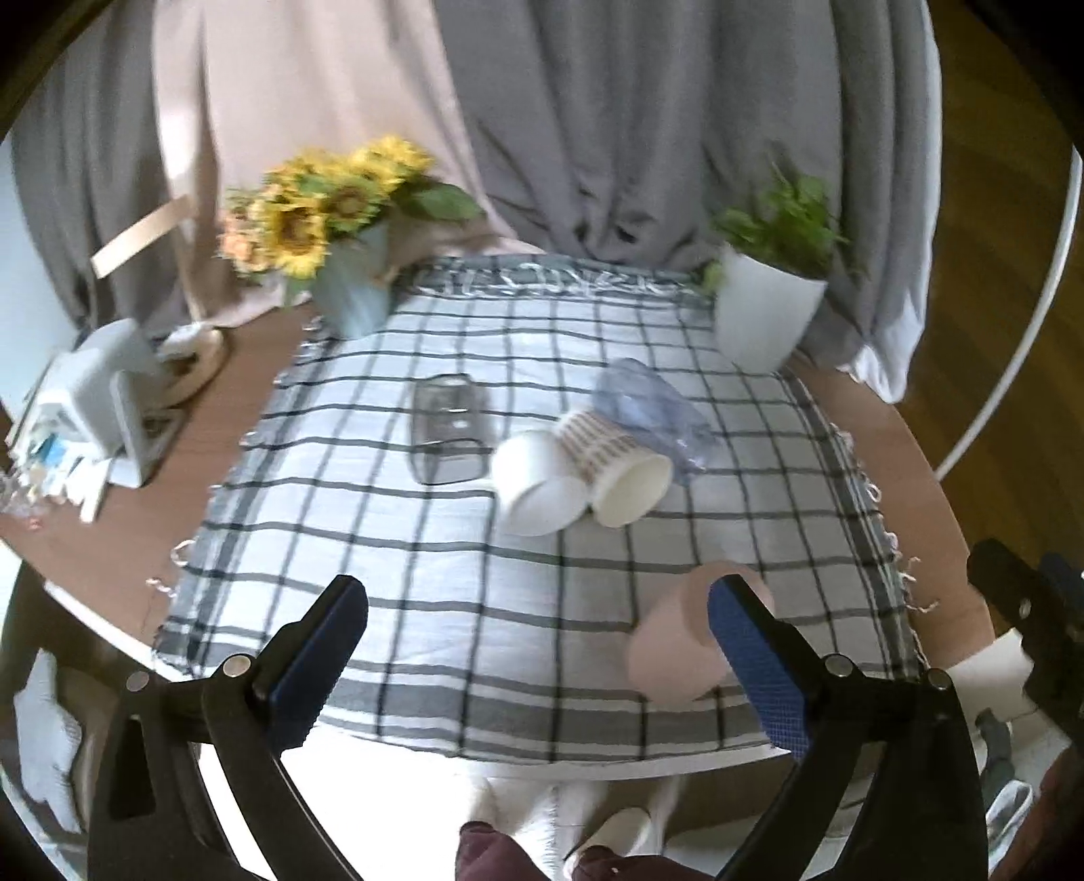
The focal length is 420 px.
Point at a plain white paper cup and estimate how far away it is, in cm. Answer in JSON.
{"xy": [540, 487], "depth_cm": 29.3}
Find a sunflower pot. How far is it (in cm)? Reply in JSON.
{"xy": [351, 295], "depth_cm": 47.1}
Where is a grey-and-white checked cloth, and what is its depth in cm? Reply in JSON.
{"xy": [491, 650], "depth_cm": 27.3}
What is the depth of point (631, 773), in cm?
21.7
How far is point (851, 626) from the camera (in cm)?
26.4
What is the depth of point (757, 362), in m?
0.48
